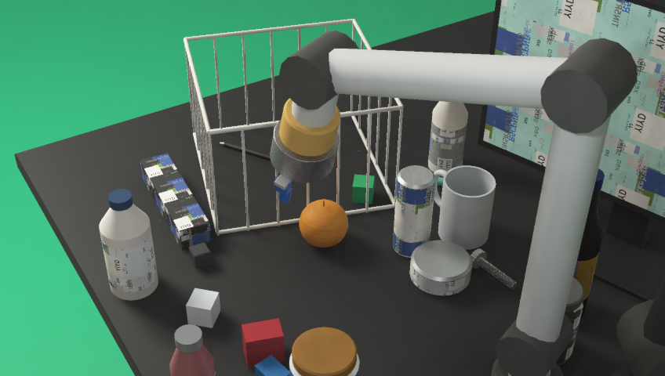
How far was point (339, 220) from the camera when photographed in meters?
1.355

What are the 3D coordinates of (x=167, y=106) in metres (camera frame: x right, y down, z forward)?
(-0.543, -0.267, 3.127)

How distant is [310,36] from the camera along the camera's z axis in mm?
3506

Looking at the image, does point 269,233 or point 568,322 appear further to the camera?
point 269,233

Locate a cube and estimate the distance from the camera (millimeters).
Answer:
(361, 189), 1454 millimeters

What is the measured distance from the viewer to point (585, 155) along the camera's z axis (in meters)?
0.924

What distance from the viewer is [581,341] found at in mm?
1249

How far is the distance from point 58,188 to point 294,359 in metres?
0.625

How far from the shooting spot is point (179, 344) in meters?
1.029

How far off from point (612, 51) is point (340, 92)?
0.996 ft

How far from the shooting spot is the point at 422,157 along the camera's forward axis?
5.135 ft

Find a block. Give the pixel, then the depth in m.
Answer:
(263, 341), 1.185 m

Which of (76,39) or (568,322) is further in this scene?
(76,39)

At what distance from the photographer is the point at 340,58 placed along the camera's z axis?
1040mm

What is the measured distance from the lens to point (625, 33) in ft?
3.983

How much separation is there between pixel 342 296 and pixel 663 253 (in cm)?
47.0

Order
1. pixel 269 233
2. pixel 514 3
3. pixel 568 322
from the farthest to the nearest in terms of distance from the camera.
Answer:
pixel 269 233
pixel 514 3
pixel 568 322

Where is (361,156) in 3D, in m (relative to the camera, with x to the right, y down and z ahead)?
(0.048, -0.052, 1.567)

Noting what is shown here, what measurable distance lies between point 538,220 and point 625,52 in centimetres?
20.2
